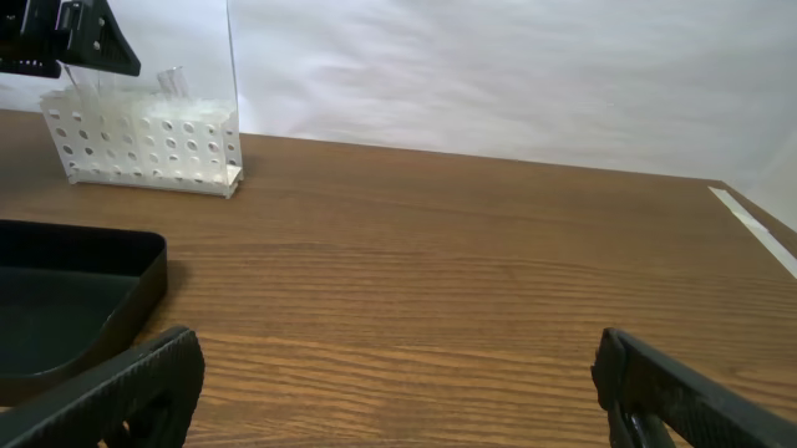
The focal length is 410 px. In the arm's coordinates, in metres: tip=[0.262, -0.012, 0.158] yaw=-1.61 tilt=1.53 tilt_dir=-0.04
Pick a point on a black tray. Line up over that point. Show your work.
Black tray: pixel (81, 273)
Where the gripper would land: below the image
Offset right in the image ≈ -0.251 m
Offset up in the image ≈ 0.194 m
Image right, in the arm's axes = (cos(yaw), sin(yaw)) = (cos(-1.61), sin(-1.61)) = (-0.039, -0.999)
Image up, in the arm's axes = (-sin(yaw), cos(yaw)) = (0.999, -0.039)
Move = offset right · image right + offset up · image up = -0.251 · (-0.039, -0.999) + 0.194 · (0.999, -0.039) = (0.204, 0.243) m
Target = tip + move = (0.262, -0.012) + (0.204, 0.243) = (0.466, 0.231) m
Distance to move = √(0.204² + 0.243²) = 0.317 m
Lined up already (within 0.02 m)? 0.317 ≥ 0.02, so no
